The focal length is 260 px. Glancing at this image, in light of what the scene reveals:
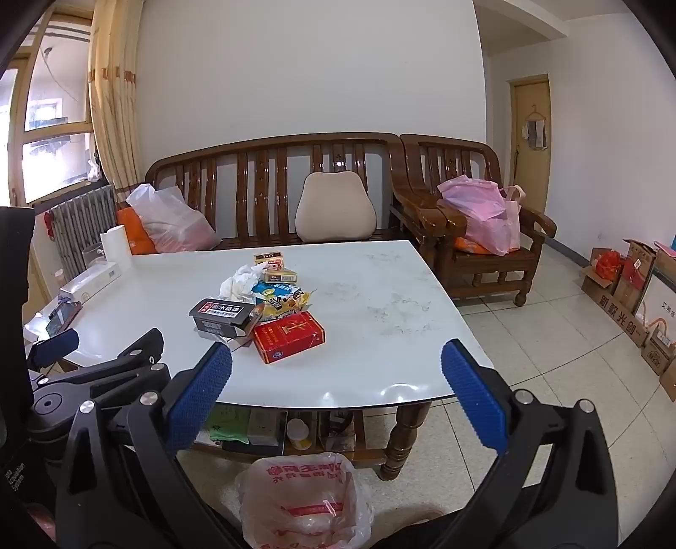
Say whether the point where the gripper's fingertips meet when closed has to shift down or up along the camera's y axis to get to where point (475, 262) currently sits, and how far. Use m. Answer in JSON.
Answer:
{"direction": "up", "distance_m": 0.072}

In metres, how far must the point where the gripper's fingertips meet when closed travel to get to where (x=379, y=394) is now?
0.176

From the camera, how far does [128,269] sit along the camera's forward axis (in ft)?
1.910

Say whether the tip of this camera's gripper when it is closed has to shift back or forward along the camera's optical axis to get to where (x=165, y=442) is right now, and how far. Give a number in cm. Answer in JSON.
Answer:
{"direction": "back", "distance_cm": 8.0}

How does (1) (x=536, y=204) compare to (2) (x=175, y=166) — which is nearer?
(2) (x=175, y=166)

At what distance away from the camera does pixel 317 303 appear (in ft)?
1.413

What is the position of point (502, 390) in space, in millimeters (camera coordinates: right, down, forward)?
(53, 38, 65)

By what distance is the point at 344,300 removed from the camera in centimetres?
43.6

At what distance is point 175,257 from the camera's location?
2.110 ft

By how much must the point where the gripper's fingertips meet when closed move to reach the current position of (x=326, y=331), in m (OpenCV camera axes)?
(-0.018, 0.050, 0.237)

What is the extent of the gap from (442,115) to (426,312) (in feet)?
4.958

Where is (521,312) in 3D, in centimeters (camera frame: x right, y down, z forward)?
(101.0, 22.7, 116.4)

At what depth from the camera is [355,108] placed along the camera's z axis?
132.5 cm

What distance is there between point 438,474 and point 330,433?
1.241 ft

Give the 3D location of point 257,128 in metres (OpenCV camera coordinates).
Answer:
(-0.485, -0.856, 1.343)

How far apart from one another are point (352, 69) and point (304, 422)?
66.96 inches

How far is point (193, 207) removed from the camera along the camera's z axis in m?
1.406

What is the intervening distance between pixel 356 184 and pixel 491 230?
0.728 metres

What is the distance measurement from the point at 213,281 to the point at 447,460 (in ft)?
2.603

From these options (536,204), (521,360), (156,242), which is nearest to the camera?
(521,360)

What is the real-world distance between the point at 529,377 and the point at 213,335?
110.5cm

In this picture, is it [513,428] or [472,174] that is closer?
[513,428]

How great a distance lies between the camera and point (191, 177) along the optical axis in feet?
4.546

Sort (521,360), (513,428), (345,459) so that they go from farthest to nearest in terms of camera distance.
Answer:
(521,360)
(345,459)
(513,428)

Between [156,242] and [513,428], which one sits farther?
[156,242]

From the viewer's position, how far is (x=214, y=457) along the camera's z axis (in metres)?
0.579

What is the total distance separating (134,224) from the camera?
3.126ft
